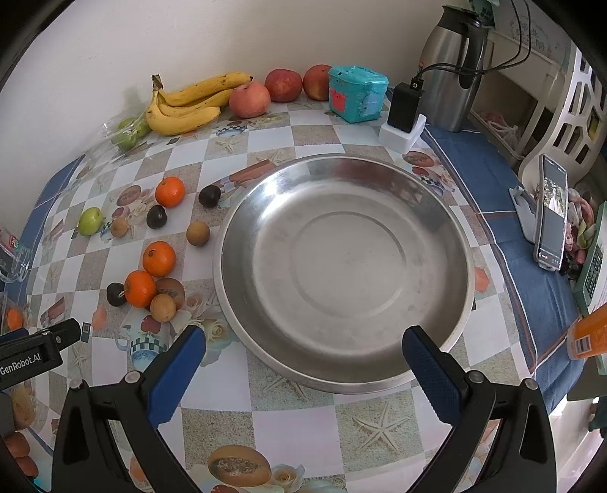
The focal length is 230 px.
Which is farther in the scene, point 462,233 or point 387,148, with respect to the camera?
point 387,148

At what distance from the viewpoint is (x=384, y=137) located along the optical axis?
11.57 inches

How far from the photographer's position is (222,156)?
29.8cm

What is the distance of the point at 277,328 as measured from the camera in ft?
0.609

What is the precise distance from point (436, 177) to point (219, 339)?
0.331m

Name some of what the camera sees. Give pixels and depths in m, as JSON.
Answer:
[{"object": "bananas", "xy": [186, 110], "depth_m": 0.341}, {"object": "big silver plate", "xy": [436, 228], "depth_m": 0.214}, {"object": "desk", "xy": [273, 417], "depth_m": 0.155}]

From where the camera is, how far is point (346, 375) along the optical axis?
0.494ft

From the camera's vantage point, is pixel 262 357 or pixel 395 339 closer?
pixel 262 357

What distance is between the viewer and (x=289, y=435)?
0.146 metres

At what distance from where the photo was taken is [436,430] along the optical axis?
0.136 m

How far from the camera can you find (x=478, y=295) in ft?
0.632

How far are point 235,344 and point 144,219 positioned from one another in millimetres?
211

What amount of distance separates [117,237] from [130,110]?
1.330ft

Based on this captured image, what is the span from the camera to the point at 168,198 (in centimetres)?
23.9

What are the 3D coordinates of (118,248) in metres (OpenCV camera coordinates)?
(-0.243, -0.016, 0.237)

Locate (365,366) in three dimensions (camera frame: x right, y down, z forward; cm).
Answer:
(4.9, 8.2, 16.4)

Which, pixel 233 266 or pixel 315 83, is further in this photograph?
pixel 315 83

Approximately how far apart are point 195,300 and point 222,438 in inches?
5.09
